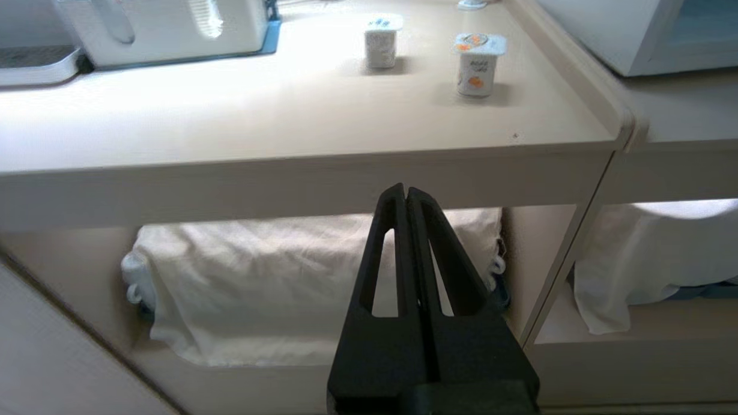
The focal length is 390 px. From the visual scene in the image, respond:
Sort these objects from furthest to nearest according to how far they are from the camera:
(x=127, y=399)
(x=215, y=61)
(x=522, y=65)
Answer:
(x=127, y=399) → (x=215, y=61) → (x=522, y=65)

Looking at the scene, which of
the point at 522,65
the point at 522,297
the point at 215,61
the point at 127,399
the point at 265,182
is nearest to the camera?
the point at 265,182

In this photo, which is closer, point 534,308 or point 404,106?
point 404,106

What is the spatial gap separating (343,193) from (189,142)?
197 millimetres

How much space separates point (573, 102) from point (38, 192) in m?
0.671

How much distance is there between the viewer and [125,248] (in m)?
0.812

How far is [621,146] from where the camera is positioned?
1.424 ft

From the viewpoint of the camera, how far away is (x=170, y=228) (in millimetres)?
806

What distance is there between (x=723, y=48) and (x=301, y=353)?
2.740 ft

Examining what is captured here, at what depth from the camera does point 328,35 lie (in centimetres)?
71.3

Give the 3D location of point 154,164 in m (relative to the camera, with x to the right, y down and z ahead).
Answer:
(-0.245, -0.049, 0.446)

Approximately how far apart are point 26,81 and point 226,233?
393 millimetres

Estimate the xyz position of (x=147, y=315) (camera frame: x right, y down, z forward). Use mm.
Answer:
(-483, 235, 843)

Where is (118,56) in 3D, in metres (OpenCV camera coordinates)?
(-0.412, -0.248, 0.645)

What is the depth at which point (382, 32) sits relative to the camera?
55.4 cm

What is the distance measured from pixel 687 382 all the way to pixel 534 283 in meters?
0.629

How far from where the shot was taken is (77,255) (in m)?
0.689

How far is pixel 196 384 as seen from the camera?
35.46 inches

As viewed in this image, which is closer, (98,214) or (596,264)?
(98,214)

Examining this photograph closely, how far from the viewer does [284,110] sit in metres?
0.520

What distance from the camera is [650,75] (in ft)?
1.749

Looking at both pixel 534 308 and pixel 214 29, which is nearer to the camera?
pixel 214 29

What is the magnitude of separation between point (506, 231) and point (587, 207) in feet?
0.940
